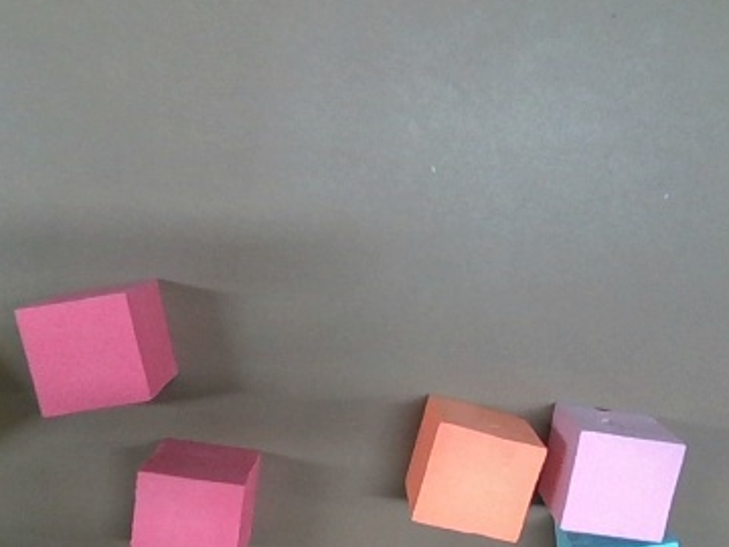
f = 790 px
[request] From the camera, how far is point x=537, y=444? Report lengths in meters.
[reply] It's 0.418 m away.
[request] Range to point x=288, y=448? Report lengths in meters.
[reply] Approximately 0.478 m.
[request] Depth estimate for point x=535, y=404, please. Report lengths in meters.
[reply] The camera is 0.473 m from point x=535, y=404.
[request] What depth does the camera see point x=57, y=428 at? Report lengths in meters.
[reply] About 0.479 m from the camera.
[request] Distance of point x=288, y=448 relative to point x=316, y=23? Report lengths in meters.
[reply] It's about 0.248 m.
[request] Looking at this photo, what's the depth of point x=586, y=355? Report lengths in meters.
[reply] Depth: 0.469 m.
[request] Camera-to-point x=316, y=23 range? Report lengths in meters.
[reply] 0.451 m, roughly.
